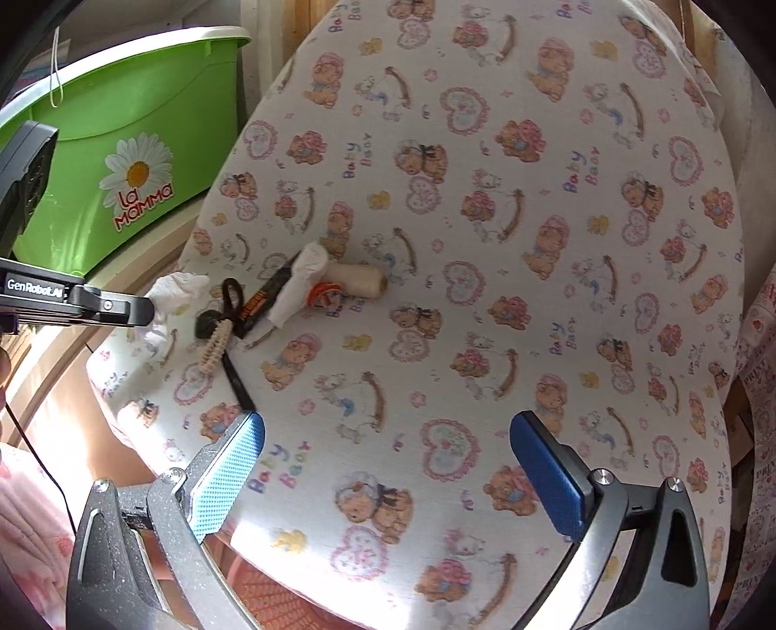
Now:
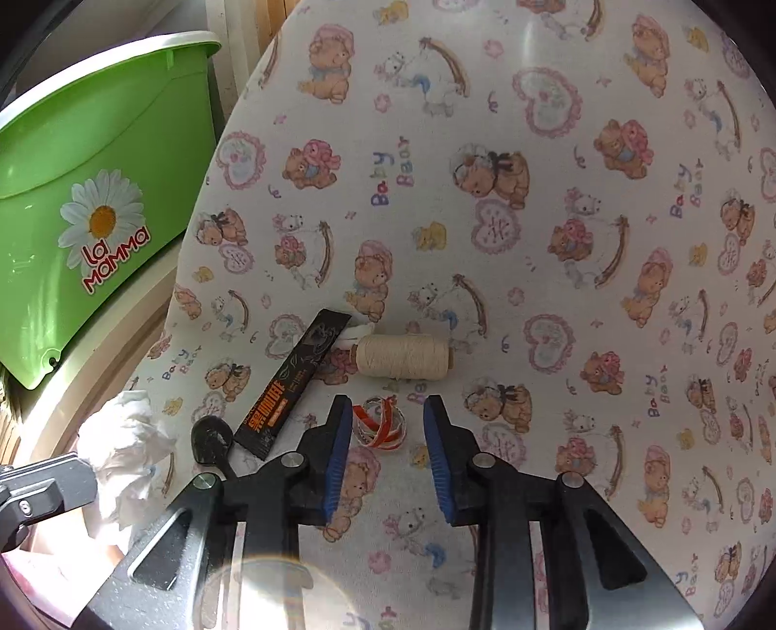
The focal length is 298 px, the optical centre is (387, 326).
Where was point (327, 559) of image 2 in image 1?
[269, 402]
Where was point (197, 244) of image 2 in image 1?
[219, 195]
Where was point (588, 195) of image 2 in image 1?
[490, 174]
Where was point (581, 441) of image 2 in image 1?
[478, 353]
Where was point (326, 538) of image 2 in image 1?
[273, 387]
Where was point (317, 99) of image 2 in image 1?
[315, 104]
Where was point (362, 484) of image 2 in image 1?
[306, 355]
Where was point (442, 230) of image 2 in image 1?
[387, 196]
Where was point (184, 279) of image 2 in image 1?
[203, 222]
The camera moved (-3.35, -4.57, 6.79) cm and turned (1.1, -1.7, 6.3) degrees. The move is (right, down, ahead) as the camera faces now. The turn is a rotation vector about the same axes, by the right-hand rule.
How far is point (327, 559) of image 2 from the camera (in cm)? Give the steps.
Same point in image 1: (269, 402)
Lens distortion: too large to triangulate
Estimated depth ~ 9.9 cm
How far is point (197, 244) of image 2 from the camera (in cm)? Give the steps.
Same point in image 1: (219, 195)
Lens distortion: too large to triangulate
Estimated depth ~ 17.0 cm
